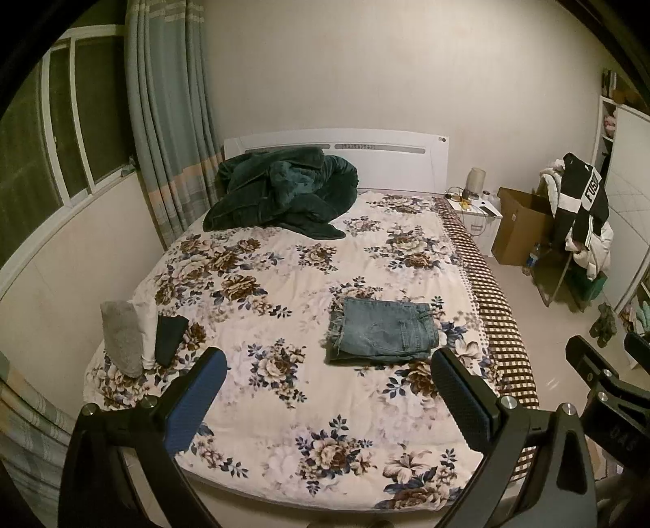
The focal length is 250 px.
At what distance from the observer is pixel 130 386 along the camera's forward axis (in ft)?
2.184

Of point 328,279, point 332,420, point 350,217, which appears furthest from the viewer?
point 350,217

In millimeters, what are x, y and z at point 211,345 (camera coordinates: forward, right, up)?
(837, -425, -263)

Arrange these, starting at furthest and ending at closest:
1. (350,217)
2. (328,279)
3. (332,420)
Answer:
(350,217) → (328,279) → (332,420)

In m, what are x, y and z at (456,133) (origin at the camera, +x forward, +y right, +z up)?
(1.556, 1.054, 1.126)

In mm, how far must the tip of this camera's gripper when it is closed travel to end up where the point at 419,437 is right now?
673

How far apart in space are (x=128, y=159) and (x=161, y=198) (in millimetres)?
381

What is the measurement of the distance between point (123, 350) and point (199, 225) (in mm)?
1095

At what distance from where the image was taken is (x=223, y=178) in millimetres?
1914

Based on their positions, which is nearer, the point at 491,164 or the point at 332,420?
the point at 332,420

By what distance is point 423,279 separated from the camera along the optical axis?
3.493 feet

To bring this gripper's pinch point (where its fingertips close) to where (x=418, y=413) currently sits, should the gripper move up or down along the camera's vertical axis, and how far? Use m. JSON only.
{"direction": "down", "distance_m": 0.377}

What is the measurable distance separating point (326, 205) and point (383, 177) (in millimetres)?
763

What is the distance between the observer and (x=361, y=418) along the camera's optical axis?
0.633 metres

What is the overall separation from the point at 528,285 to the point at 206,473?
2.525 metres

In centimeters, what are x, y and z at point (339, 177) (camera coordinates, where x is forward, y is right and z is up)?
(172.3, 10.5, 70.7)

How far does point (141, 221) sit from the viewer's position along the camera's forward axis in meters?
1.342

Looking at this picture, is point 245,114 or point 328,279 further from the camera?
point 245,114

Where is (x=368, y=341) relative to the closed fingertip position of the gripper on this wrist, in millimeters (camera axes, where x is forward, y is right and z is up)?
(625, 137, -175)

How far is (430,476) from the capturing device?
1.560ft

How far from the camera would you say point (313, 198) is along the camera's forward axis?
1424mm

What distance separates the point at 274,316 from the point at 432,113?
1823 millimetres

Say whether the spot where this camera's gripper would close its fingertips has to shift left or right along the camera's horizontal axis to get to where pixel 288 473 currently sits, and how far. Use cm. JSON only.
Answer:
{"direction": "left", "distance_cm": 10.0}

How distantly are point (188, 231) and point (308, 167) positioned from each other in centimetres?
92.5

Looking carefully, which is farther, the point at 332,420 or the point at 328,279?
the point at 328,279

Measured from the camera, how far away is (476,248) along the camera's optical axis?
124.3cm

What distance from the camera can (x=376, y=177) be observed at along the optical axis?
192.5cm
